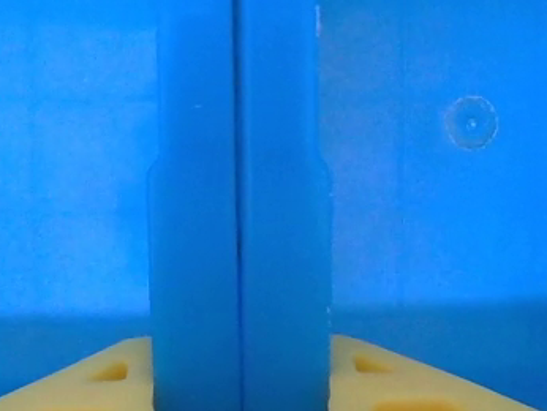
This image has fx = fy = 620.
* **closest to lens, point (49, 346) or point (312, 237):** point (312, 237)
* **depth at point (187, 378):** 7.3 centimetres
* **point (445, 7)/point (280, 328) farther from lens:** point (445, 7)
* **camera range to point (207, 302):** 7.3 centimetres
